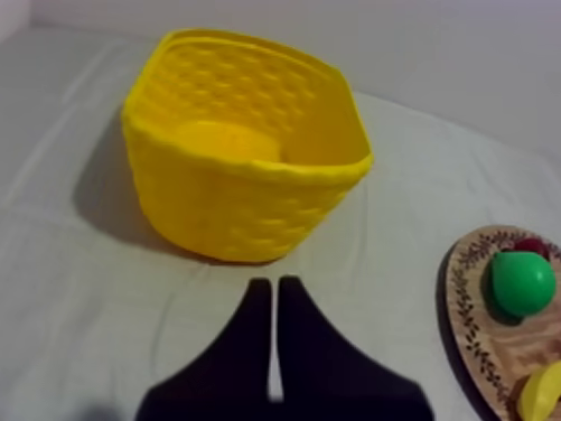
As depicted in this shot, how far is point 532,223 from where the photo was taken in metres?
0.573

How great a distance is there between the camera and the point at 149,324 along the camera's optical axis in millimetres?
309

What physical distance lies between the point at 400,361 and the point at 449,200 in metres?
0.283

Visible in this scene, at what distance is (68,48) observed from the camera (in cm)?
60.4

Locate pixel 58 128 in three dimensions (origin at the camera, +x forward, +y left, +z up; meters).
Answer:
(0.456, 0.260, 0.098)

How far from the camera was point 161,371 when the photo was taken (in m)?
0.282

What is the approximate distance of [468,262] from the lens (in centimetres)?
44.7

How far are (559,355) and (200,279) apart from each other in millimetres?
392

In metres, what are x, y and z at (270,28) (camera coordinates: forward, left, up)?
(0.657, 0.015, 0.294)

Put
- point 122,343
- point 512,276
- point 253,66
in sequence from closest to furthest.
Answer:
point 122,343 < point 512,276 < point 253,66

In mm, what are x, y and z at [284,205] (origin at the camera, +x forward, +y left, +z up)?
(307, -3, 4)

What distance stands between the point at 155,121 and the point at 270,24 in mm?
330

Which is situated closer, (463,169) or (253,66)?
(253,66)

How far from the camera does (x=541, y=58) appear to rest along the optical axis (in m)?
0.645

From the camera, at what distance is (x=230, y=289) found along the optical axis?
354 mm

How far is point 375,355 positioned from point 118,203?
0.895 feet

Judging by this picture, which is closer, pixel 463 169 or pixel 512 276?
pixel 512 276

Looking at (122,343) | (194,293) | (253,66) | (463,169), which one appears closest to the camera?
(122,343)

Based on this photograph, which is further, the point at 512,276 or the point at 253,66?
the point at 253,66

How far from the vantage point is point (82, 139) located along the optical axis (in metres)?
0.452

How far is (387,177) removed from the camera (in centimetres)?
55.4

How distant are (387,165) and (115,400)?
0.453 metres

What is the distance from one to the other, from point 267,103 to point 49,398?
380 millimetres
